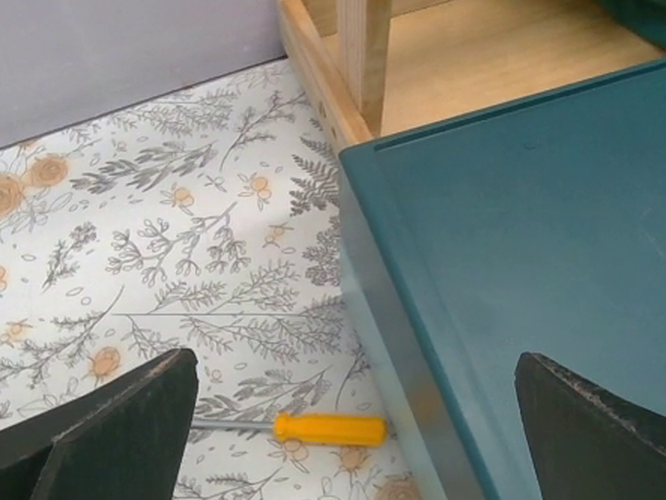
Q: Given 600mm, is the spot at pixel 212,201 nearer the camera than that?
A: yep
Q: What's the z-distance of the yellow-handled screwdriver near 328,428 from the camera? Tell me briefly.
A: Around 350mm.
Q: Is the table near 119,227 more than 300mm from where the picture was taken?
A: yep
Q: Which one is more in the foreground, the teal box near 614,275 or the spot at pixel 333,165? Tell me briefly.
A: The teal box near 614,275 is the nearer one.
Q: Compute the depth of the spot at pixel 442,365 in camera coordinates. Tell me briefly.
A: Maybe 221mm.
